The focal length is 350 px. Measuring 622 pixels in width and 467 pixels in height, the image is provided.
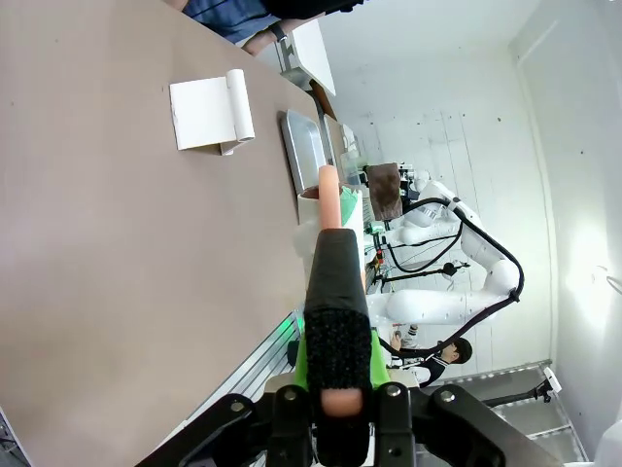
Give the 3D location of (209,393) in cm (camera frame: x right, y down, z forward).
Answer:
(-13.9, 21.2, 43.9)

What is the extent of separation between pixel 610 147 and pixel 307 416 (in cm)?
272.7

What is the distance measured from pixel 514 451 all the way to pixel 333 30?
3576 mm

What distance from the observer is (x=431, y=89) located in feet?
11.580

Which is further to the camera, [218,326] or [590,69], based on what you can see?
[590,69]

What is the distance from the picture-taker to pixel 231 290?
544 mm

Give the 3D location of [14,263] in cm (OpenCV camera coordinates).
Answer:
(-24.7, 2.0, 21.9)

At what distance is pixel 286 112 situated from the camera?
0.853 m

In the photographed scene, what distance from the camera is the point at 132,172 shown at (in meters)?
0.377

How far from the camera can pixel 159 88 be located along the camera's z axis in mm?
438

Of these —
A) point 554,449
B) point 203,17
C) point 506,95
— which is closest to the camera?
point 203,17

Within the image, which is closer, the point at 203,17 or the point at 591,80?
the point at 203,17

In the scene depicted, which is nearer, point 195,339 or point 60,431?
point 60,431

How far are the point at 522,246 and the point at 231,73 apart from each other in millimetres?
3908

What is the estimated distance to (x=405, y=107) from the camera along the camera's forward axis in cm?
365.7

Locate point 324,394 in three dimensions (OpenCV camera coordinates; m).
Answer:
(0.004, 0.046, 0.099)

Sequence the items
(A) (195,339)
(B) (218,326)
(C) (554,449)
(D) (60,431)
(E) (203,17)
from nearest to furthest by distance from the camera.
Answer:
(D) (60,431)
(A) (195,339)
(B) (218,326)
(E) (203,17)
(C) (554,449)

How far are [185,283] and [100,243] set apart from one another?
0.142 metres

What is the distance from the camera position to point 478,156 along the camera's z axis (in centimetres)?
350.6

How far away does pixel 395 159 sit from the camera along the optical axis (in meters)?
3.795

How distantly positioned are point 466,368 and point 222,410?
4.596 meters

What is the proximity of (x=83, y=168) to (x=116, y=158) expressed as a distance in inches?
2.09

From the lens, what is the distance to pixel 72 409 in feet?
0.792
